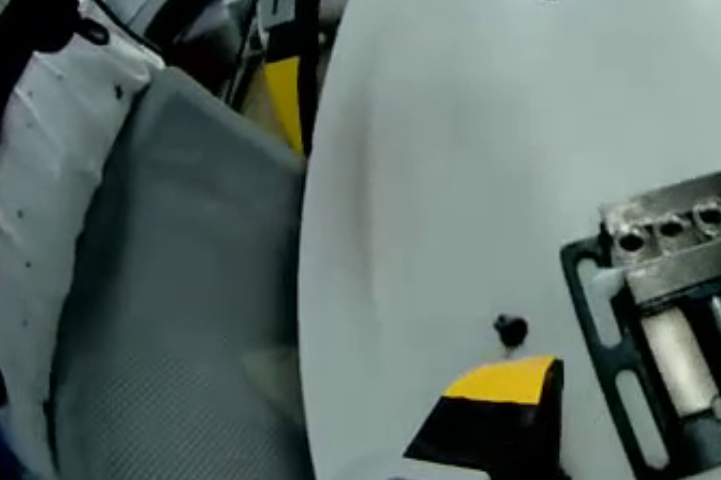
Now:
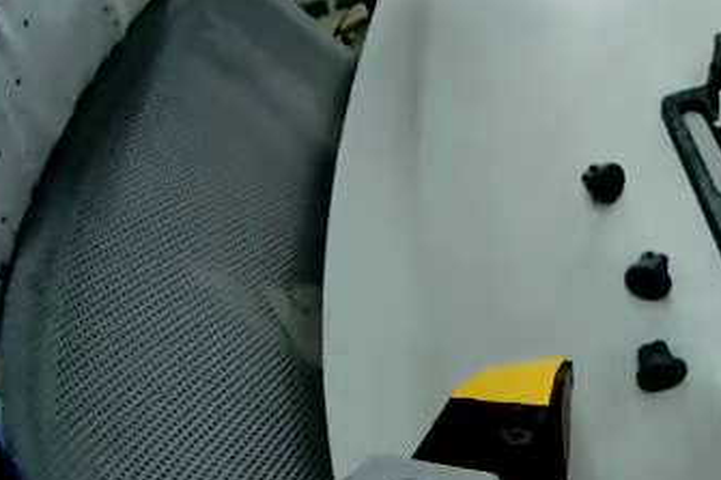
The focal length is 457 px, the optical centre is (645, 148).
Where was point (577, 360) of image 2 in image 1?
hidden
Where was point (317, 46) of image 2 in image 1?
[270, 158]
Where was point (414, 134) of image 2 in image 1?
[359, 262]
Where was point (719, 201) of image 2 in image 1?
[601, 350]
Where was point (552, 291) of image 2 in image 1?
hidden
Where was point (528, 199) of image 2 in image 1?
[453, 335]
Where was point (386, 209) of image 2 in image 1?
[343, 332]
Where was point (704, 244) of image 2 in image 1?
[589, 383]
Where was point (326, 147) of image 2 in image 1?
[286, 258]
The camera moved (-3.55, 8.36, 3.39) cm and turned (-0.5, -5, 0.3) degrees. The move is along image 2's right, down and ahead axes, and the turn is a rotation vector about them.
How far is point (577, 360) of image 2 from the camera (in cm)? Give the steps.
In image 1: hidden, so can't triangulate
Estimated depth ≈ 16.2 cm
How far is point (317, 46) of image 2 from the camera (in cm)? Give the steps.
In image 1: (270, 158)
Lens distortion: too large to triangulate
Estimated depth ≈ 27.0 cm
